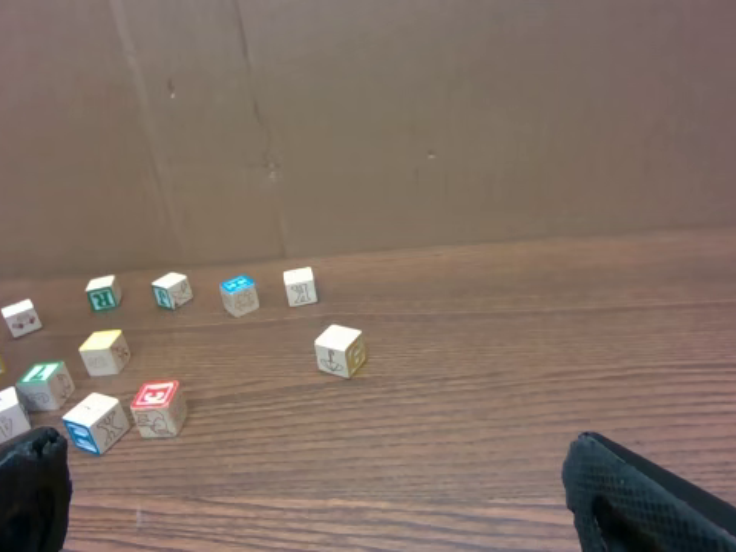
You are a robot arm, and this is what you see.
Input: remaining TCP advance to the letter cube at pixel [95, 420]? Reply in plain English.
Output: I'd say 210 mm.
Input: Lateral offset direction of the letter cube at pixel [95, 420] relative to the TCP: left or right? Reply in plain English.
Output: The answer is left.
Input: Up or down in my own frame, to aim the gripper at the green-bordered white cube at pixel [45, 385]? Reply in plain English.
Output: In the tool frame, pointing straight at the green-bordered white cube at pixel [45, 385] requires the gripper to move down.
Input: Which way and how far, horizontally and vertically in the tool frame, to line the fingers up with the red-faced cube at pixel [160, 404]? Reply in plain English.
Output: Aligning the claw with the red-faced cube at pixel [160, 404] in gripper coordinates takes 125 mm left and 168 mm down.
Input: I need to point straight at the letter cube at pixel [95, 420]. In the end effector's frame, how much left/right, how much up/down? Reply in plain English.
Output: The sideways and vertical offset from the gripper's axis to the letter cube at pixel [95, 420] is 171 mm left and 176 mm down.
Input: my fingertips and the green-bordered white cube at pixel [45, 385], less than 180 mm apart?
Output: nope
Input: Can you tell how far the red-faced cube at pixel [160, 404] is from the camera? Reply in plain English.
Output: 366 mm or so.
